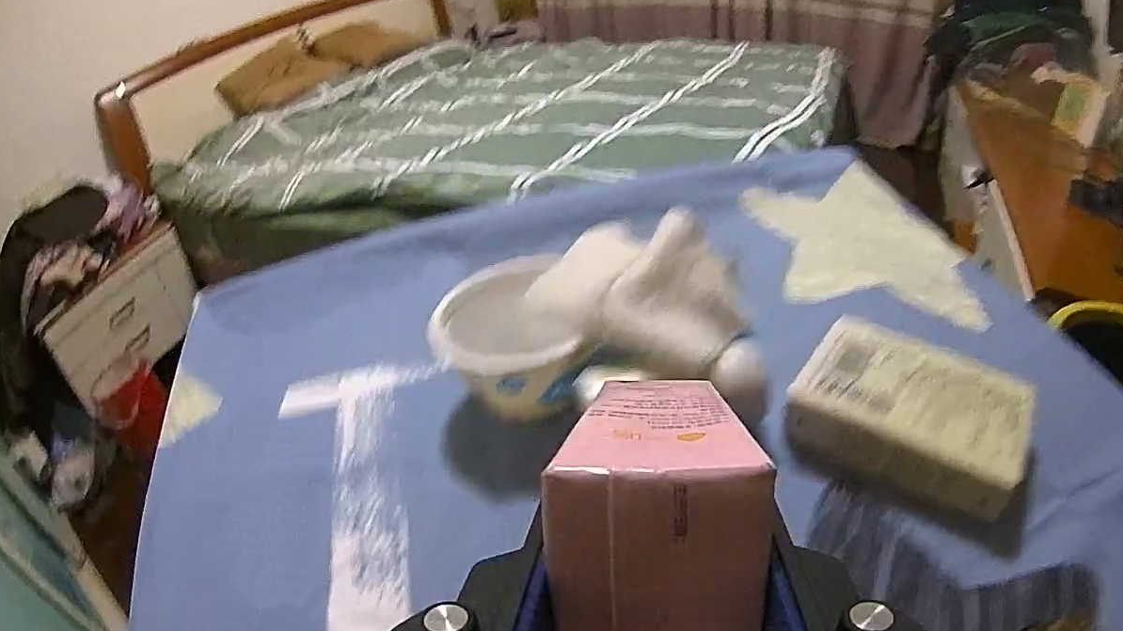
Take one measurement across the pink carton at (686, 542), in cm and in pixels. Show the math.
True size ≈ 3.8 cm
Opposite edges: (544, 549), (772, 538)
Apparent size = √((772 − 544)² + (549 − 538)²) = 228 px
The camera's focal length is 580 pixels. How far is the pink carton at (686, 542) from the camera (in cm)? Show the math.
Distance from the camera = focal length × true size ÷ apparent size = 580 × 3.8 ÷ 228 = 9.7 cm
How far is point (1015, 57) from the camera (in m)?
1.625
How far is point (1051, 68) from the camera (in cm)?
148.4
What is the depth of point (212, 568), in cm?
22.4
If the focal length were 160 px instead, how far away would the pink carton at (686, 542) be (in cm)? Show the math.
Distance from the camera = focal length × true size ÷ apparent size = 160 × 3.8 ÷ 228 = 2.7 cm
